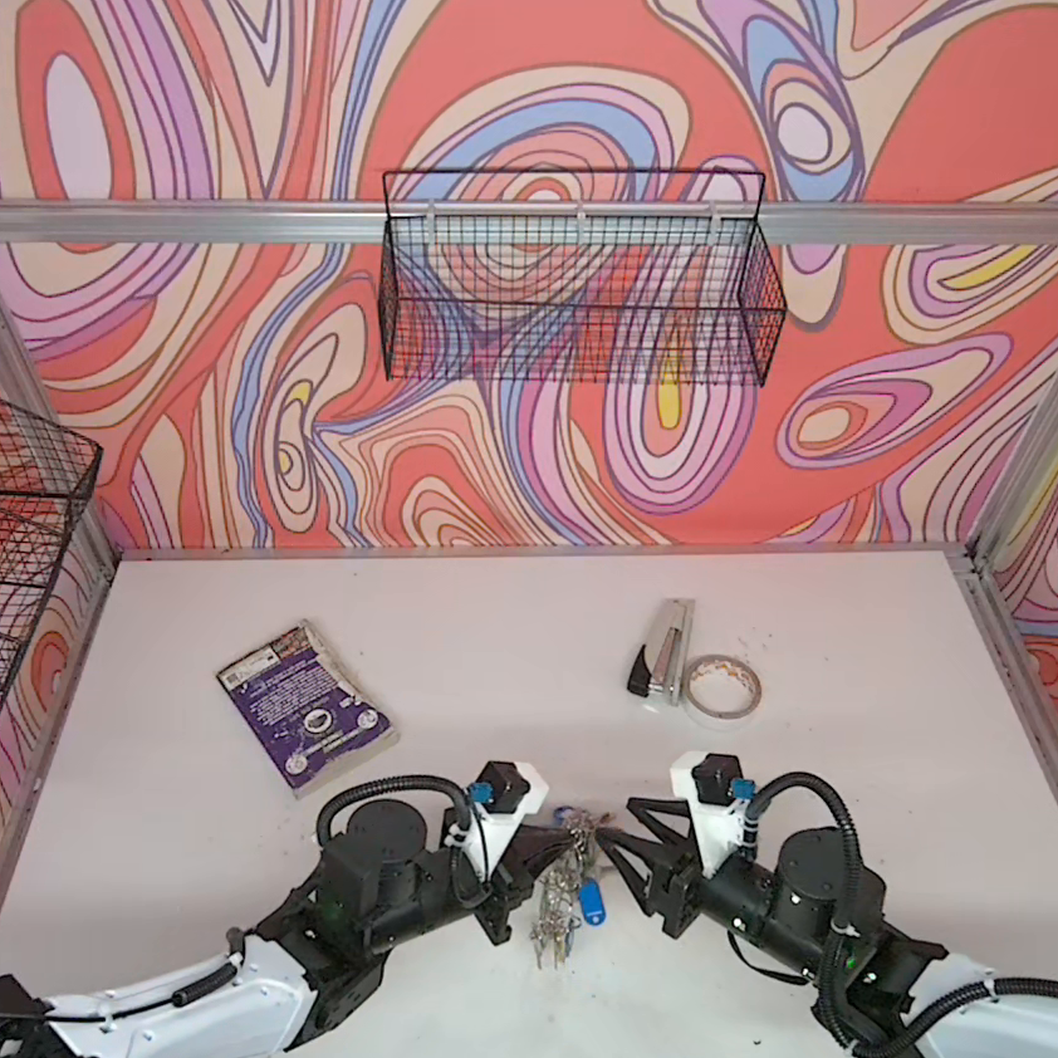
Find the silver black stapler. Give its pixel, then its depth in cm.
(659, 670), 109.1 cm
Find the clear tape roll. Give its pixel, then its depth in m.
(720, 685), 1.097 m
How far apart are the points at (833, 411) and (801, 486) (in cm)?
11.9
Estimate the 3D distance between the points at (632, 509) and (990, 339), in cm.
46.2
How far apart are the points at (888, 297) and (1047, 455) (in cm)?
32.4
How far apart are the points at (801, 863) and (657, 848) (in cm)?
12.2
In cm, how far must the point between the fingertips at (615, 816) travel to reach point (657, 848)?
7.7
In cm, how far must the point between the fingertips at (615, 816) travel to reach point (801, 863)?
19.3
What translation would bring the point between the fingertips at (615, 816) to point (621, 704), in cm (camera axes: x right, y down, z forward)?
4.0, -7.7, 29.2
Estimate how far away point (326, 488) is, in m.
1.203
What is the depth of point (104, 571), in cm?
124.6
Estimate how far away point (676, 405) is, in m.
1.132
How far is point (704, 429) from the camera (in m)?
1.156
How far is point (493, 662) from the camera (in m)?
1.117
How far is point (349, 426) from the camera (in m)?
1.135
